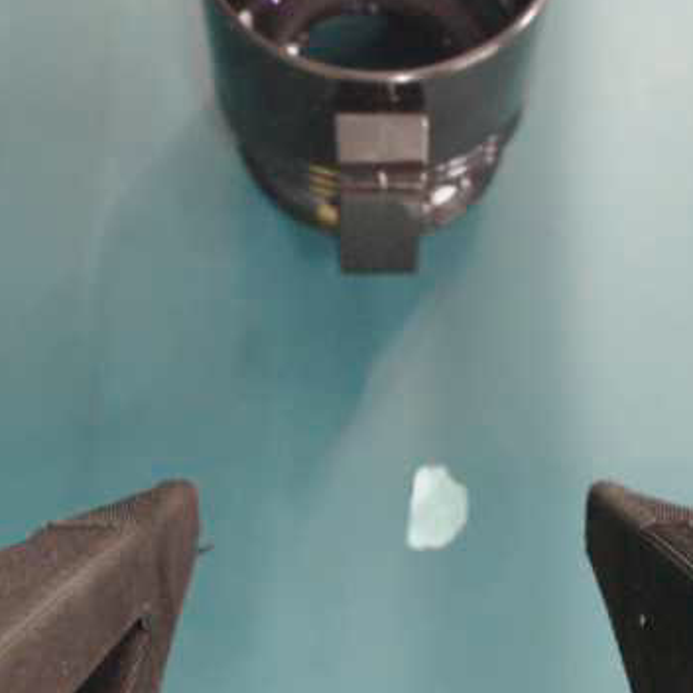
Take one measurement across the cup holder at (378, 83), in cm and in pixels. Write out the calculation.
True span ≈ 6.0 cm
Edges: (229, 128), (514, 128)
Span in the image = 514 - 229 = 285 px
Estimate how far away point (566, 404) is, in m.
0.27
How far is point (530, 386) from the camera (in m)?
0.28
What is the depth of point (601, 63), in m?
0.30
